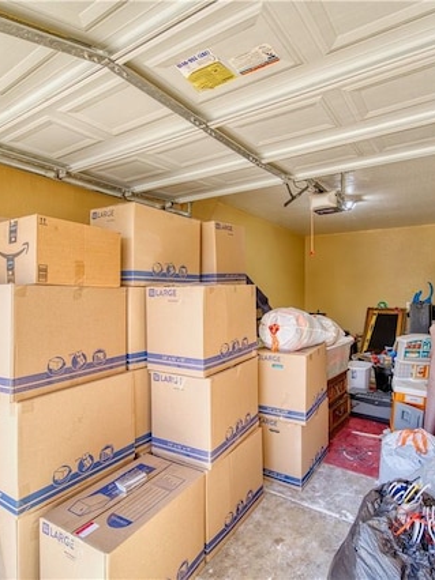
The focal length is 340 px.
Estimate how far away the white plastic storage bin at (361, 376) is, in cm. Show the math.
Opposite edges: (360, 360), (360, 393)
Actual size ≈ 34.8 cm
Apparent size = 393 - 360 = 33 px
Distance from the camera = focal length × actual size / apparent size = 340 × 34.8 / 33 = 358.5 cm
